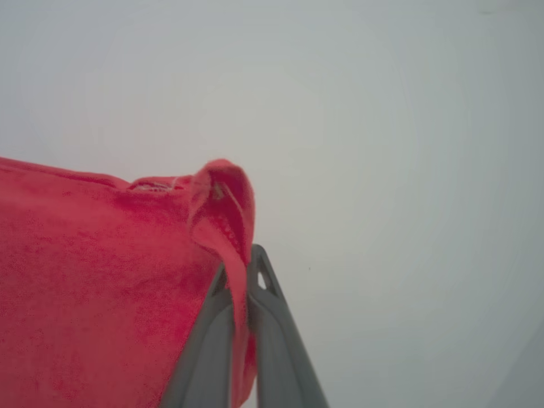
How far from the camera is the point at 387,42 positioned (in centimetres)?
29.9

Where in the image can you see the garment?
(22, 254)

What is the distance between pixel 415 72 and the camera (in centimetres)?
30.3

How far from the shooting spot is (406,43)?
0.300 meters

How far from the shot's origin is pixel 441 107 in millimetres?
308
